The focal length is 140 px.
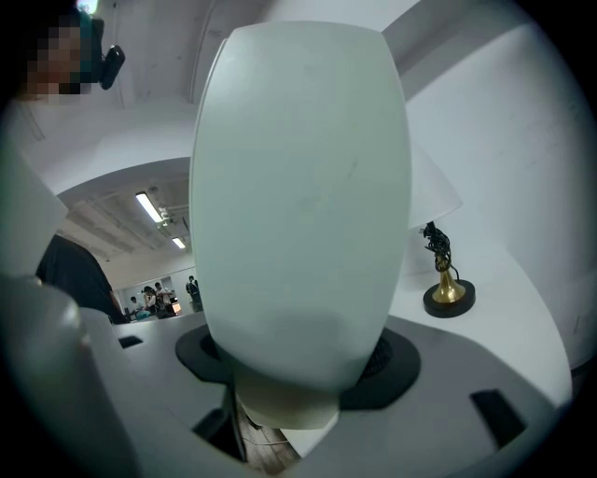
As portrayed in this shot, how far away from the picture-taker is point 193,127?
1.066m

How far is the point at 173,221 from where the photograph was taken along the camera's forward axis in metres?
2.830

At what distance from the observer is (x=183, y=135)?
3.263 ft

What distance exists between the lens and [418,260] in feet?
1.437

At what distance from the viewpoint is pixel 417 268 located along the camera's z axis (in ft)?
1.461
